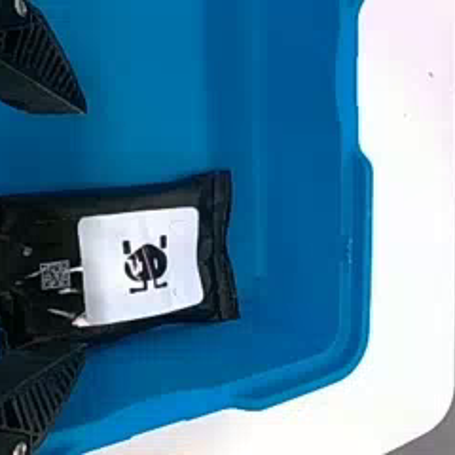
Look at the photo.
Q1. Turning the picture 90 degrees anticlockwise into portrait, which half would hold the white label seen at [139, 245], the bottom or top?
A1. Bottom

Q2. From the camera's view, is the claim 'the white label seen at [139, 245] is not left of the black packet seen at [27, 232]' mistaken?
A2. No

